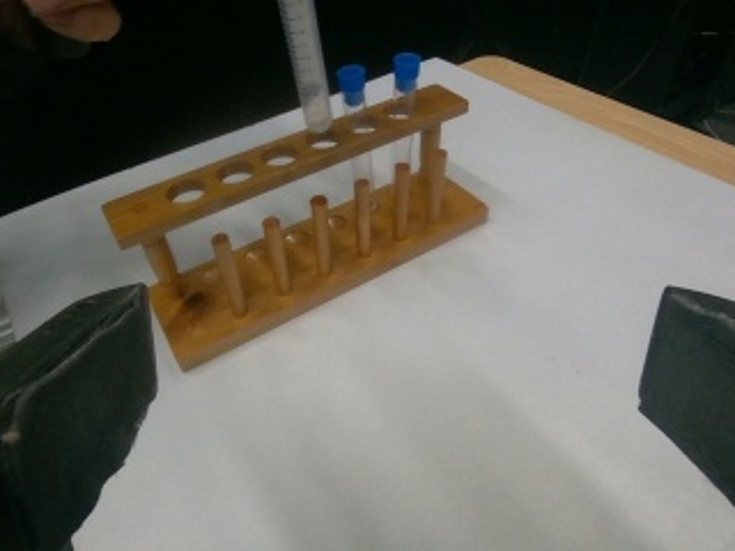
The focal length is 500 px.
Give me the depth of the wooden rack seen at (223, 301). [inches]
About 12 in.
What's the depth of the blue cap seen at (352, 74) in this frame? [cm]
About 29 cm.
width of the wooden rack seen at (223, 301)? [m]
About 0.10 m.
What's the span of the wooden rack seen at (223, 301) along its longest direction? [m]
About 0.20 m.
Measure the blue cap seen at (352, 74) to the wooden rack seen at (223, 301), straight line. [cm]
About 16 cm.
